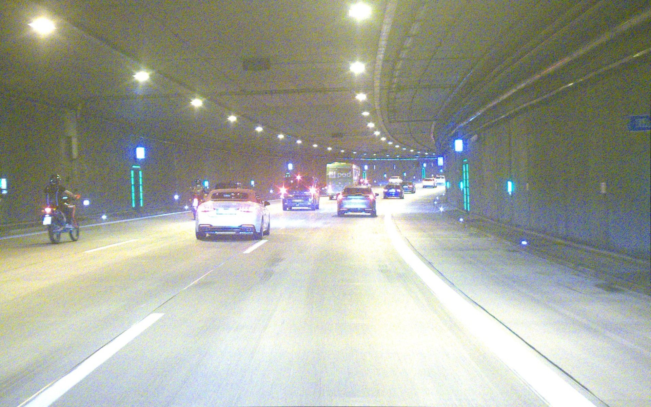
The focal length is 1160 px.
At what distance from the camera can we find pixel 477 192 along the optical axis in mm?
55240

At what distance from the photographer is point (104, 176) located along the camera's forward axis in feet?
161

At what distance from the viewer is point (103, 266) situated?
20762 mm

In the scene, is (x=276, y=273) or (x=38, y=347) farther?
(x=276, y=273)

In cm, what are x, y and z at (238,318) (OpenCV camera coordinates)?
(-94, 132, 1296)

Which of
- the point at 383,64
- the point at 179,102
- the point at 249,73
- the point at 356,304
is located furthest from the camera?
the point at 179,102

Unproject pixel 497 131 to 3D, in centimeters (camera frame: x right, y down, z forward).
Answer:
(652, -253, 4345)

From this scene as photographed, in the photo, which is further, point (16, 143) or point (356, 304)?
point (16, 143)

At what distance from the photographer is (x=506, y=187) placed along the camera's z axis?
40.6m

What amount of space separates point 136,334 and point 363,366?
9.51ft

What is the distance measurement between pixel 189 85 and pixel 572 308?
26667 millimetres

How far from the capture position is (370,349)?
10679mm

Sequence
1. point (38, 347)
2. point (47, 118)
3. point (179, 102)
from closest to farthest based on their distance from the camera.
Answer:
1. point (38, 347)
2. point (47, 118)
3. point (179, 102)

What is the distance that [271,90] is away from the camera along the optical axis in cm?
4527

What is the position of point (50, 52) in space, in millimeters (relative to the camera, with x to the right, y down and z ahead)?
(-7078, -3787, 30105)

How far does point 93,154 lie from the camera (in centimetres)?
4728

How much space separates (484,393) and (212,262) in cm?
1397

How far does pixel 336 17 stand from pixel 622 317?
44.0 ft

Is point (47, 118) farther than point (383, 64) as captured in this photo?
Yes

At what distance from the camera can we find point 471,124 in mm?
52495

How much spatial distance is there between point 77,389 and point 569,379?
3.78 m

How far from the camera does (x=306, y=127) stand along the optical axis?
245 feet

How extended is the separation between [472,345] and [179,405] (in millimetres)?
3906
